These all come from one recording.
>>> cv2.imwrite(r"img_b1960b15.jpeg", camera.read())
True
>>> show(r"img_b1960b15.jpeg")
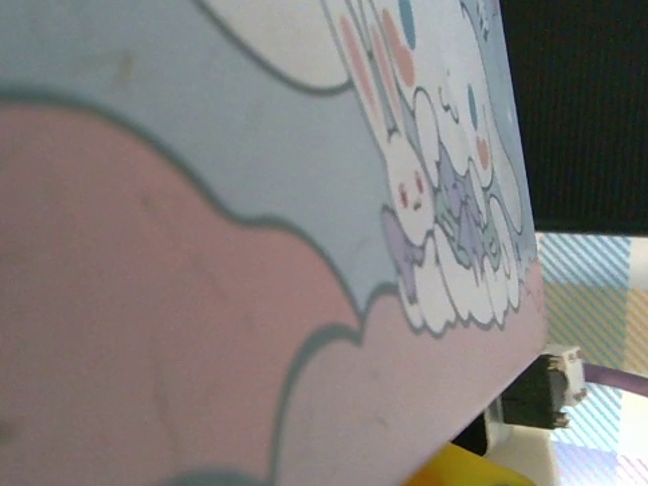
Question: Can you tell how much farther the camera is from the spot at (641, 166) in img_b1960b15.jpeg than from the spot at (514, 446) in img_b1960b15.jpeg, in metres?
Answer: about 0.201 metres

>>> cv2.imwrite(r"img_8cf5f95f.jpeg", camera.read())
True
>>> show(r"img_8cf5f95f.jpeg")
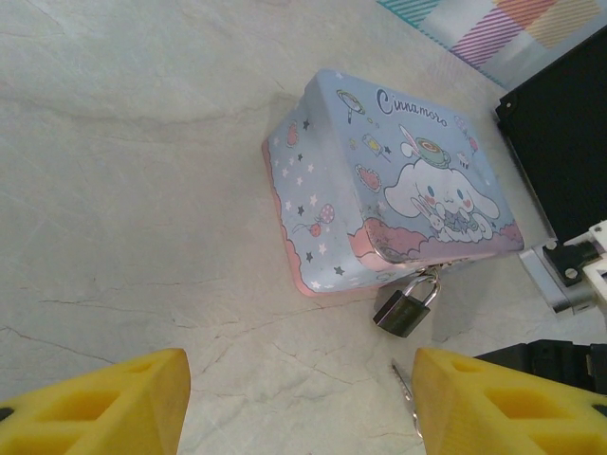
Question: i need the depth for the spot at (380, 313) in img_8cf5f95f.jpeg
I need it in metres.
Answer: about 0.260 metres

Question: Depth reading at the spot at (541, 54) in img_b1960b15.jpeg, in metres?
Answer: about 0.402 metres

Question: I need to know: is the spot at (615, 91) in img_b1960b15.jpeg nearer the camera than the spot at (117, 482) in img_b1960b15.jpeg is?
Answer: no

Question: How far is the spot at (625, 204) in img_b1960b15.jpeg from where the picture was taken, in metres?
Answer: about 0.390 metres

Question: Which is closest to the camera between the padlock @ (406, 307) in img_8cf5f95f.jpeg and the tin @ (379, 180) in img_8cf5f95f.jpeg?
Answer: the tin

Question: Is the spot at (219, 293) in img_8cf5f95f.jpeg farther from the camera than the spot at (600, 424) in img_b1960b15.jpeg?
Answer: no

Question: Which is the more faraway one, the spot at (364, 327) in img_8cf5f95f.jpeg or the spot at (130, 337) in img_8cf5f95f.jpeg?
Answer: the spot at (364, 327) in img_8cf5f95f.jpeg

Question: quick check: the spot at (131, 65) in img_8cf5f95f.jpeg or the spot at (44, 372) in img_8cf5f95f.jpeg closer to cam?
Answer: the spot at (44, 372) in img_8cf5f95f.jpeg

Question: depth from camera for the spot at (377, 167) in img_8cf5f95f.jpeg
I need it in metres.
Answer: about 0.218 metres

